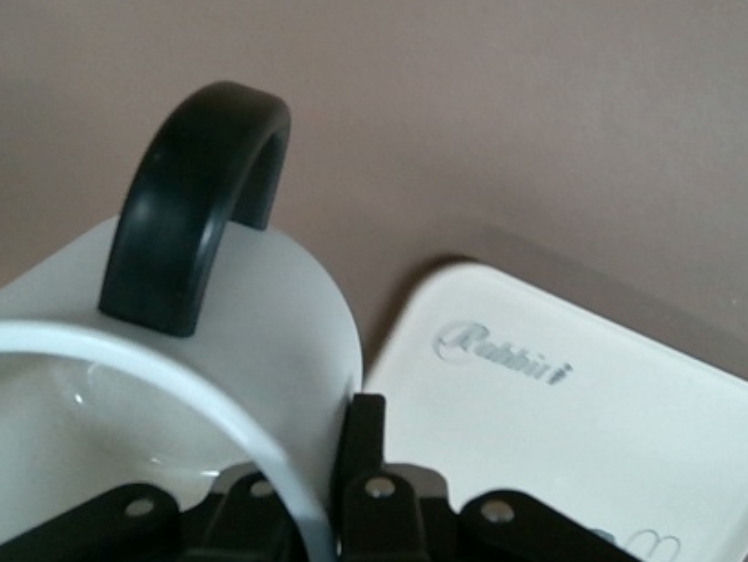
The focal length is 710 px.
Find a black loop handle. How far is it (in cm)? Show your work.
Position in the image: (210, 166)
Edge pixels: (156, 329), (238, 85)
Span in pixels = √((238 − 156)² + (329 − 85)²) = 257 px
Actual span ≈ 4.5 cm
Depth = focal length × actual span / span in pixels = 710 × 4.5 / 257 = 12.4 cm
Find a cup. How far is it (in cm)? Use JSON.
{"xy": [4, 416], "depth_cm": 16.9}
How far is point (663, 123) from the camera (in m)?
0.39
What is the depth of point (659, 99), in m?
0.39
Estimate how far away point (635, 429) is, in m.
0.44
